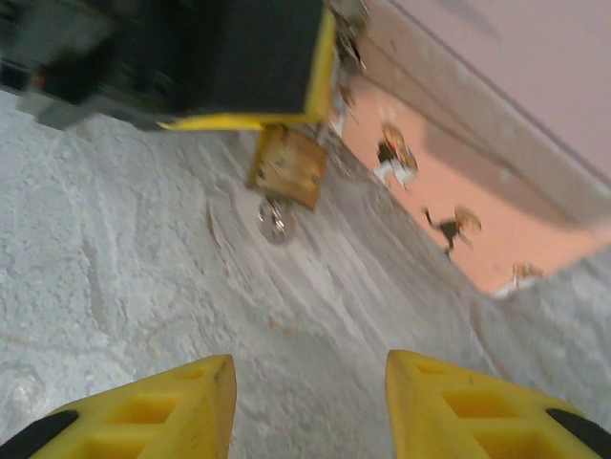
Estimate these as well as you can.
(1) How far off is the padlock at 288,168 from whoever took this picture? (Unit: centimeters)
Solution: 13.1 centimeters
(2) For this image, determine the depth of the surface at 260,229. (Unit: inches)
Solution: 7.1 inches
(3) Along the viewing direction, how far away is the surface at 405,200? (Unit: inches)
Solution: 7.3 inches
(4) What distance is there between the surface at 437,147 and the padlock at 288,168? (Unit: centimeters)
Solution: 6.3 centimeters
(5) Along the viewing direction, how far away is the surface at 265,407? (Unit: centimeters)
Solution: 14.9 centimeters
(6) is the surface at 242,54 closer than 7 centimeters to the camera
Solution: no
